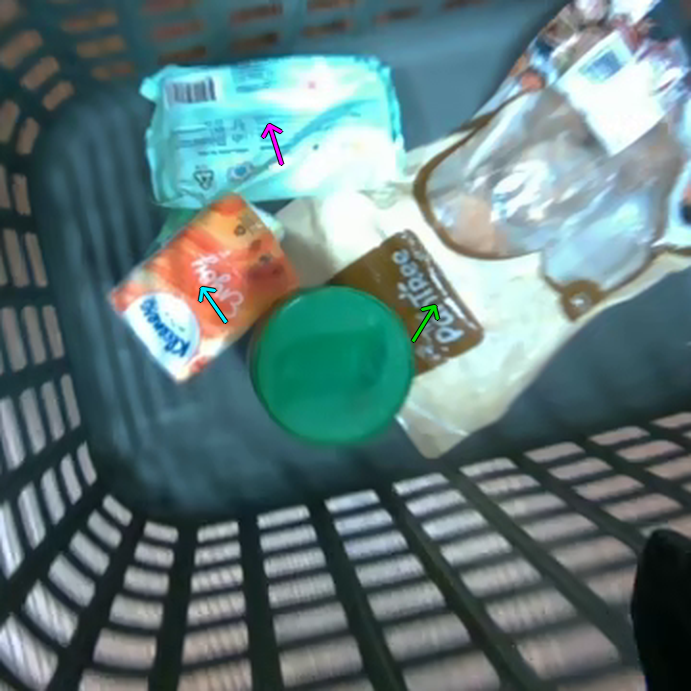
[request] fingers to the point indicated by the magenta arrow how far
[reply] ~24.7 centimeters.
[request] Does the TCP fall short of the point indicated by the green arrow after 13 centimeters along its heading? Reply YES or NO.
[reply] YES.
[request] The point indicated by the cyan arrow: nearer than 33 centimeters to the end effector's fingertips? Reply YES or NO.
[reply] YES.
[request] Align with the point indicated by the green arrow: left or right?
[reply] Right.
